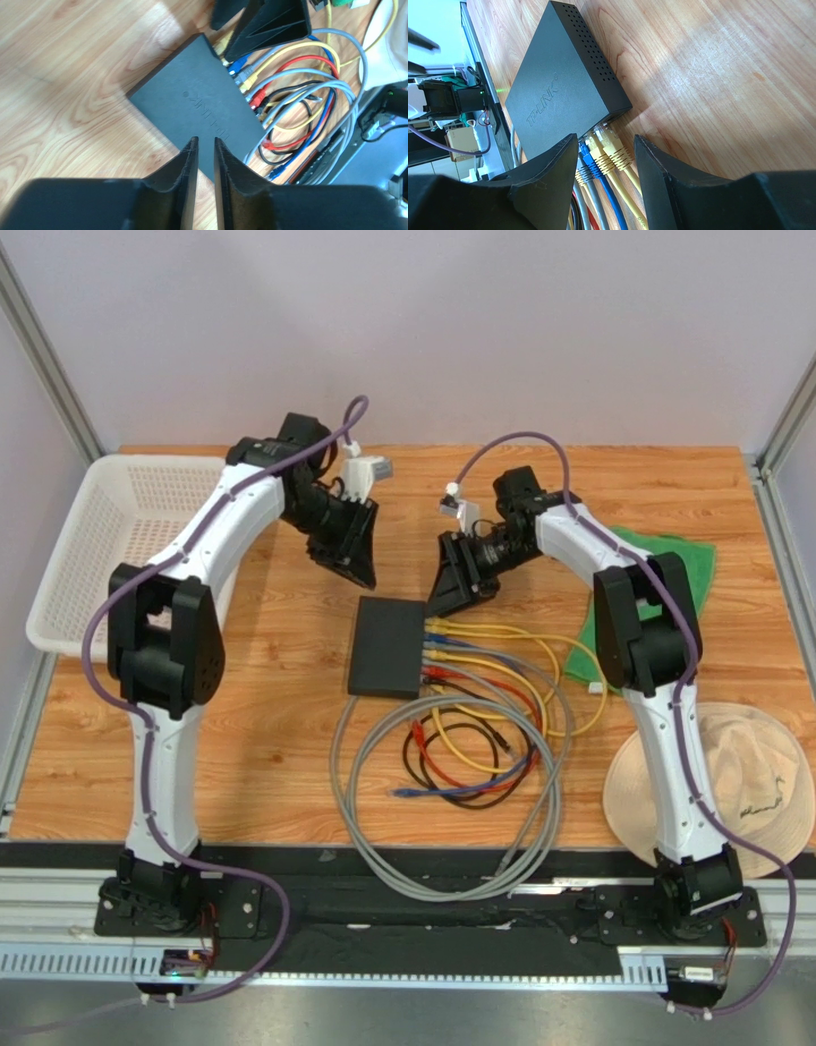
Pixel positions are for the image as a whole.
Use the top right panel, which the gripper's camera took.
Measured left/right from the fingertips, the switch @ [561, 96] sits 3.9 cm left.
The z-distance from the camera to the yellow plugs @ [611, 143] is 15.3 cm.
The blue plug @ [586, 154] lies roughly 3.5 cm from the fingertips.
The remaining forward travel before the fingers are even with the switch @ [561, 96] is 3.7 cm.
